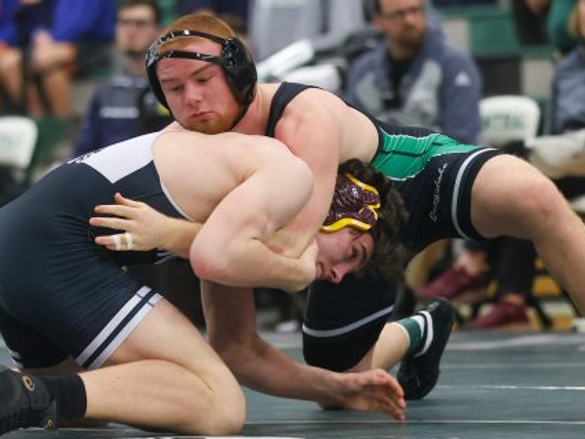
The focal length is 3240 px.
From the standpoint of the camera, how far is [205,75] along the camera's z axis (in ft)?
24.4

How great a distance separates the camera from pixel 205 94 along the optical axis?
7466 mm

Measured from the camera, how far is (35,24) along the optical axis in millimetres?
19419

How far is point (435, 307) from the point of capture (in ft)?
30.5

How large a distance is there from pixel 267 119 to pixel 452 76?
618 cm

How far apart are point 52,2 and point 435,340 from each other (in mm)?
10525

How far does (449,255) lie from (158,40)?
7.94 m

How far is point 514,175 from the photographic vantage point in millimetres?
8037

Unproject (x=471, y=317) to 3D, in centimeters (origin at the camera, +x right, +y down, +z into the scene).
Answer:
(80, 44, 1452)

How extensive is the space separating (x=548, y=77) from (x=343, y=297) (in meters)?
7.99

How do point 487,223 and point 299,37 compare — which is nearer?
point 487,223

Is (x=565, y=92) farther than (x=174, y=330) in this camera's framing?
Yes

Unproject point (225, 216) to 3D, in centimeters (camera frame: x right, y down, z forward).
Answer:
(-14, -1, 697)

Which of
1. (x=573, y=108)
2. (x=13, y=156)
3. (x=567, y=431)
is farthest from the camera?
(x=13, y=156)

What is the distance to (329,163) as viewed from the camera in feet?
24.9

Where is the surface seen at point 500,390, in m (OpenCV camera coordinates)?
(0.59, 0.49, 9.26)

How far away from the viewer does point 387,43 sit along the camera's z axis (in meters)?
14.4

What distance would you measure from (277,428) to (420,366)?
1.34 m

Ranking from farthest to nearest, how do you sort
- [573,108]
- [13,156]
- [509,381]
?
[13,156] → [573,108] → [509,381]

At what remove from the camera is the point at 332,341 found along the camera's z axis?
883 cm

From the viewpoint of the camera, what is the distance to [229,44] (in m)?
7.51

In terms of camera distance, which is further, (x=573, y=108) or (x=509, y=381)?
(x=573, y=108)

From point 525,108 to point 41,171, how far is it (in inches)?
170
